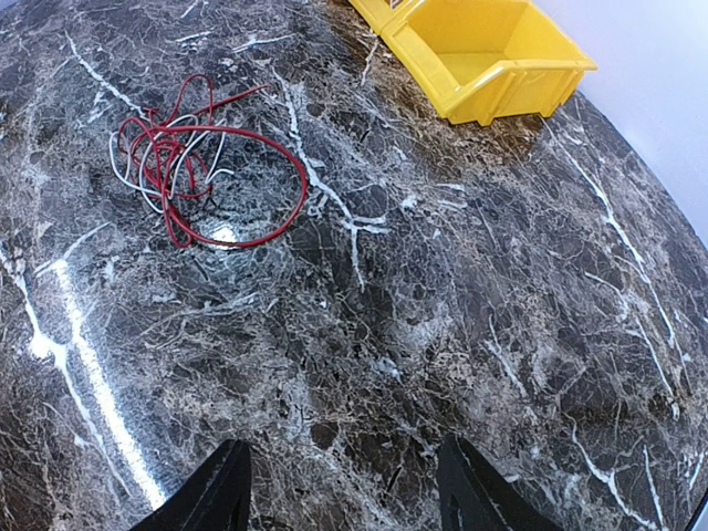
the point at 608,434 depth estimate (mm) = 216
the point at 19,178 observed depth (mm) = 242
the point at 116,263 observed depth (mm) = 226
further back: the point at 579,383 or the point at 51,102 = point at 51,102
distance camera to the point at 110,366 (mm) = 199
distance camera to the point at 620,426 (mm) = 219
